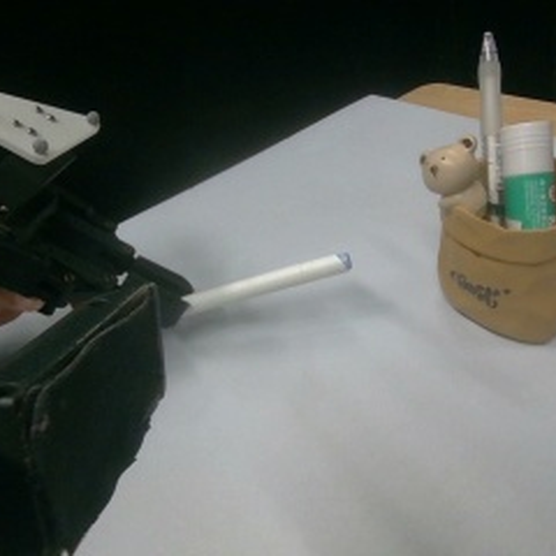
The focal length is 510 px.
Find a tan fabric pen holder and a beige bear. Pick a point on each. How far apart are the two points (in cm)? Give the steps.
Tan fabric pen holder: at (515, 272), depth ≈ 24.2 cm
Beige bear: at (452, 174), depth ≈ 24.3 cm
Gap in the image plane ≈ 5.6 cm
Depth gap = 24.3 − 24.2 = 0.1 cm
Distance = √(gap in the image plane² + depth gap²) = √(5.6² + 0.1²) = 5.6 cm
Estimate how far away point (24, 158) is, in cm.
25.1
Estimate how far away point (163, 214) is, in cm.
49.0
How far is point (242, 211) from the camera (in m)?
0.46
